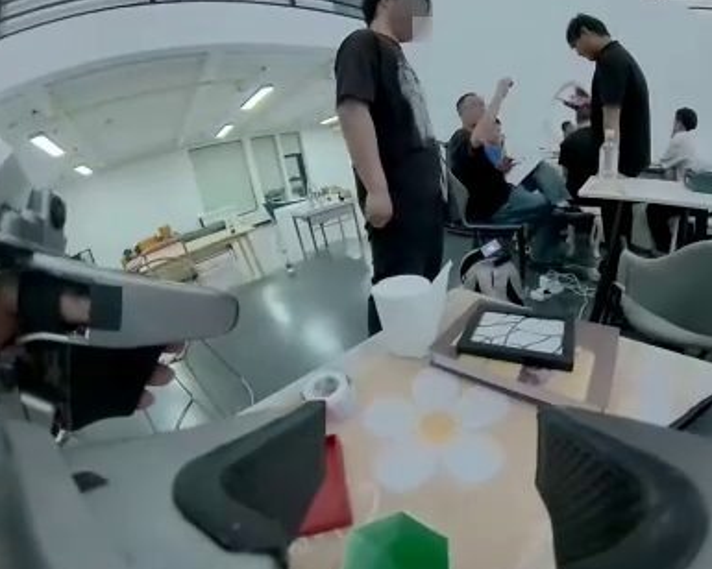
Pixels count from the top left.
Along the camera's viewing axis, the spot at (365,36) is twenty-five inches out.
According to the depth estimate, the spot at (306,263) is one hundred twenty-two inches from the camera.
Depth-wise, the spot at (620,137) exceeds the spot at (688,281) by twenty-two inches.
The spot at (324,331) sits seventy inches from the camera.
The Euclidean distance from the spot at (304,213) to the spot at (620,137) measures one hundred fourteen inches.
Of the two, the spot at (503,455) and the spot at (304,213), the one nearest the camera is the spot at (503,455).
